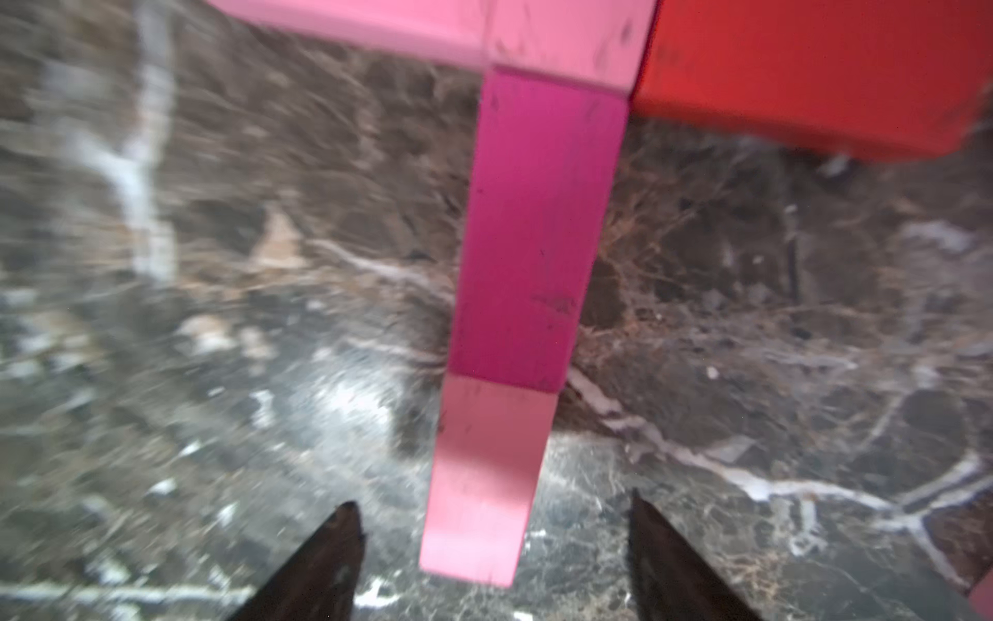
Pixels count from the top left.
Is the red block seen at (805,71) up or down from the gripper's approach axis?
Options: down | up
up
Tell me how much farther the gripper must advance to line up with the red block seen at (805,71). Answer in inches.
0.5 inches
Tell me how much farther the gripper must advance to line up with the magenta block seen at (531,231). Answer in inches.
0.4 inches
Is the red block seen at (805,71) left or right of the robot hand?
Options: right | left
right
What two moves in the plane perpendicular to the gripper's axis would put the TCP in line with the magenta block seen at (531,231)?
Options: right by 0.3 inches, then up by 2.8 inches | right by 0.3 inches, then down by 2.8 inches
right by 0.3 inches, then up by 2.8 inches
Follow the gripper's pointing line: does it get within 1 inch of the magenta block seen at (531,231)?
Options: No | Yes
No
